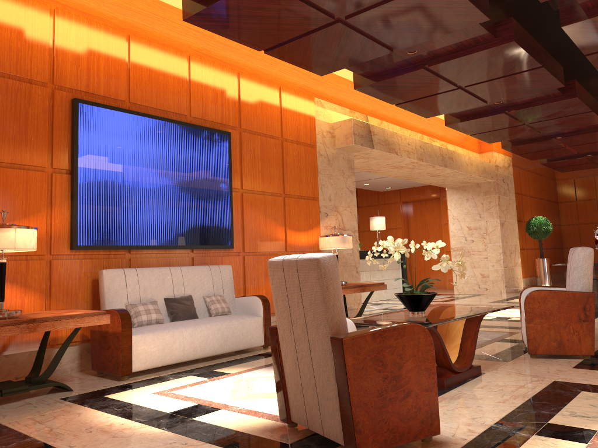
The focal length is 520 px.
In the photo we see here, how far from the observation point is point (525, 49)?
6062 mm

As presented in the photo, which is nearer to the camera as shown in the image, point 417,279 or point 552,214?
point 417,279

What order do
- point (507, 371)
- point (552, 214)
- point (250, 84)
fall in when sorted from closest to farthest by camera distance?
point (507, 371), point (250, 84), point (552, 214)

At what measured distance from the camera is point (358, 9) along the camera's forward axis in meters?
4.88

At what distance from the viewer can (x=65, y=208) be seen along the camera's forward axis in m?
4.83

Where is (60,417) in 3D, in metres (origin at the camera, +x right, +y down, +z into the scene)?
(-1.53, 1.37, 3.32)

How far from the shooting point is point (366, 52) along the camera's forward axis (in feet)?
19.4

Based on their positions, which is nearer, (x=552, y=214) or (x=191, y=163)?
(x=191, y=163)

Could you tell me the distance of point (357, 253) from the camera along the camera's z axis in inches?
333

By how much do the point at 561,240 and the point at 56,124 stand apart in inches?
689

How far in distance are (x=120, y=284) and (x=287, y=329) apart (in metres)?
2.65

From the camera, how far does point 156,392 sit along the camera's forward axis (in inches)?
153

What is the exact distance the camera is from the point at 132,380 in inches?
172

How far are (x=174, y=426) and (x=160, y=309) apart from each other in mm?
2189

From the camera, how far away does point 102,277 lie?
4788mm

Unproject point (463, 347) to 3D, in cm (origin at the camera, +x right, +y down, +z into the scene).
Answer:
(129, 114, 407)

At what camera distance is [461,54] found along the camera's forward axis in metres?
6.16

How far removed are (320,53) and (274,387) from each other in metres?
3.70

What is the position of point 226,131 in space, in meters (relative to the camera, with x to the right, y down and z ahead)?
(-0.89, -0.89, 6.41)

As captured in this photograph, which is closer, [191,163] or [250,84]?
[191,163]

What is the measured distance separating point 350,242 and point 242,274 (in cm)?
151

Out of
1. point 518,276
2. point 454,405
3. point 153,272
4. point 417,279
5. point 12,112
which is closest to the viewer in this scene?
point 454,405

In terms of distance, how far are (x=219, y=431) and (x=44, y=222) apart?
2786 millimetres
